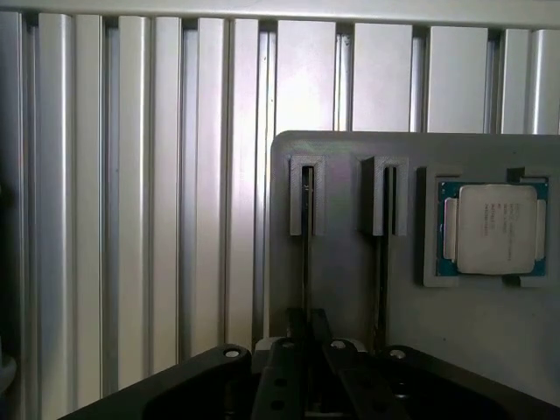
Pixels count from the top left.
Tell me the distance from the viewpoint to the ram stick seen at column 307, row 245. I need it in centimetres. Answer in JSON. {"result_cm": 16}
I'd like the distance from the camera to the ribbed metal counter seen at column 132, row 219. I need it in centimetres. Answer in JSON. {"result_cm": 18}
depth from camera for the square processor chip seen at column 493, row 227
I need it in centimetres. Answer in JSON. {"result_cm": 16}
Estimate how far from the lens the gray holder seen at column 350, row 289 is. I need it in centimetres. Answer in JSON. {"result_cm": 17}
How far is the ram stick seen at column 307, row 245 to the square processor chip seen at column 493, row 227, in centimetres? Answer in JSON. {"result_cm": 9}
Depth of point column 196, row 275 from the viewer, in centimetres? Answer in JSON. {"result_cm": 18}
